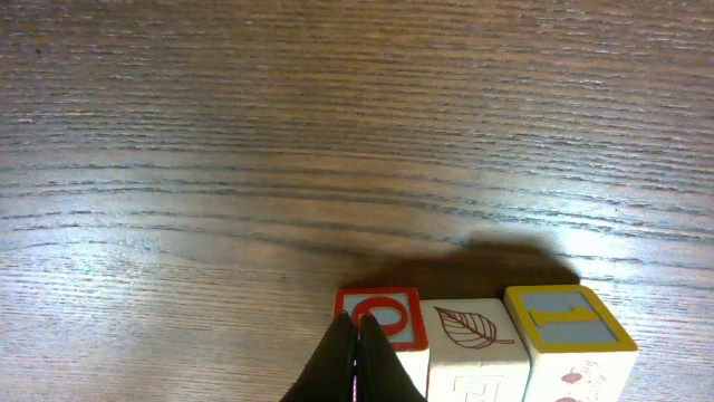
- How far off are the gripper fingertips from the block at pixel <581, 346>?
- The gap is 0.07 meters.
